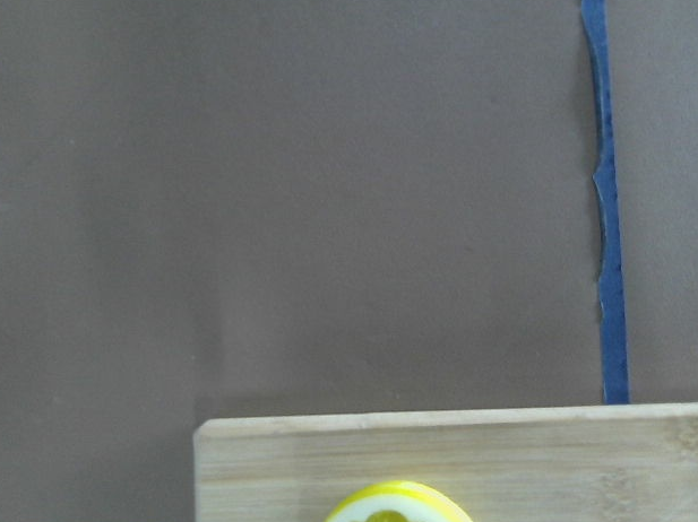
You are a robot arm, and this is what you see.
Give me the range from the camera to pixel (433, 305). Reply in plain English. The distance from the camera to pixel (433, 305) is 21.5 cm.
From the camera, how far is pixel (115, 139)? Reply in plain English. Pixel (115, 139) is at a depth of 22.5 cm.
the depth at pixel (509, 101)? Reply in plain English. Looking through the camera, pixel (509, 101) is about 21.8 cm away.
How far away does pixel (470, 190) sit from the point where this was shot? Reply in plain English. In camera coordinates, pixel (470, 190) has a depth of 21.7 cm.
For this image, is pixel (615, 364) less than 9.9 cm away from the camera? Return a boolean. false
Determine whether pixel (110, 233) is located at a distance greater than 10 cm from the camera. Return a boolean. true
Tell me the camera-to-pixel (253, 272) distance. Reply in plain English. The camera sees pixel (253, 272) at a depth of 21.9 cm.
